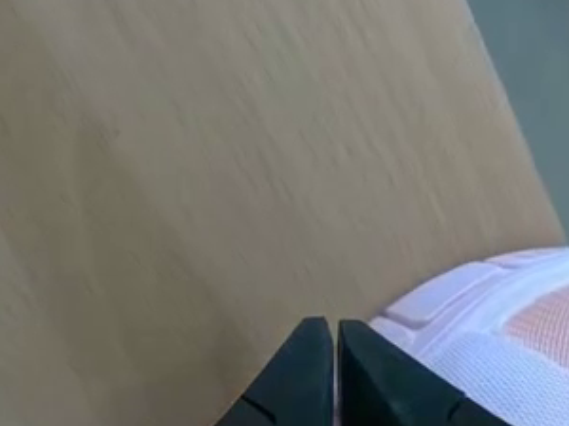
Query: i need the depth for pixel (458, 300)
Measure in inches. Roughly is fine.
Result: roughly 6 inches
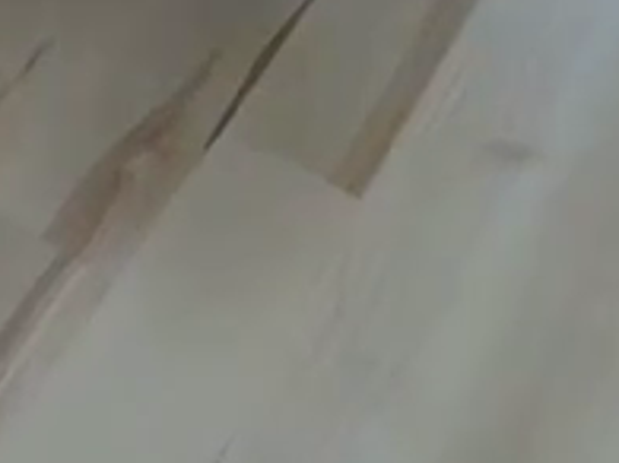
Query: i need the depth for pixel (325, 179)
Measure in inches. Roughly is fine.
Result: roughly 12 inches
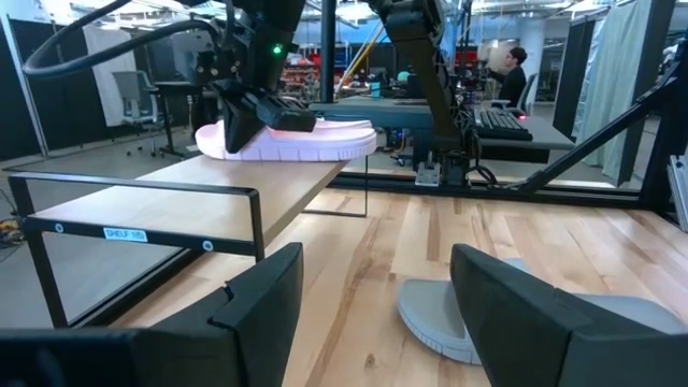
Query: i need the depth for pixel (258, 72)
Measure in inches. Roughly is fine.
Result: roughly 14 inches
